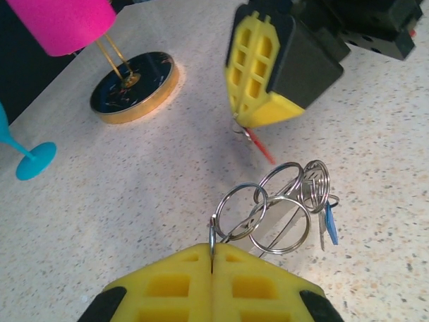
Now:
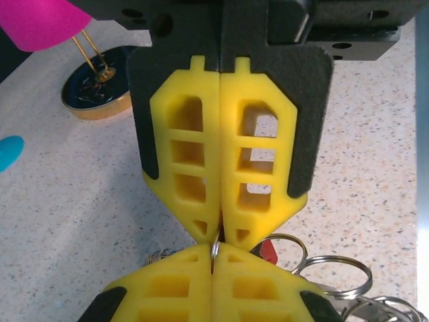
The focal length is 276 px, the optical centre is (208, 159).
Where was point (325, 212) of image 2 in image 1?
[356, 205]
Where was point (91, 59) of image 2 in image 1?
[118, 67]
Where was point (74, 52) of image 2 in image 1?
[102, 63]
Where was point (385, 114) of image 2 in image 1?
[421, 101]
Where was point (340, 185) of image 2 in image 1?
[372, 176]
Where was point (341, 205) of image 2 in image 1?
[373, 197]
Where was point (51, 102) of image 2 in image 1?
[81, 110]
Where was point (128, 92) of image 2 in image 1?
[151, 95]
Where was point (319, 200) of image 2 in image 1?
[349, 193]
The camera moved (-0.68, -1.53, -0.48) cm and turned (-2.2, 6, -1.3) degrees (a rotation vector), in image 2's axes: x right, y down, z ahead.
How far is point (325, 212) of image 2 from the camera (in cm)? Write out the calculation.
Same point in image 1: (356, 205)
Lens distortion: small
Without the rotation = (356, 205) rotated by (2.2, -6, 1.3) degrees = (319, 195)
Parallax in y = 195 - 212 = -17 px
Pixels from centre = 195 - 159 = 36 px
Depth = (focal length · move down - pixels from centre · move ahead) / parallax = (276 · (-1.53) - 36 · (-0.48)) / (-17) = (-422.28 - (-17.28)) / (-17) = -405 / (-17) = 23.8 cm
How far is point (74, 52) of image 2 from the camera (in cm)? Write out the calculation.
Same point in image 1: (102, 63)
Lens distortion: small
Without the rotation = (102, 63) rotated by (2.2, -6, 1.3) degrees = (68, 43)
Parallax in y = 43 - 52 = -9 px, too small to triangulate
Depth by eye ≈ 54.7 cm
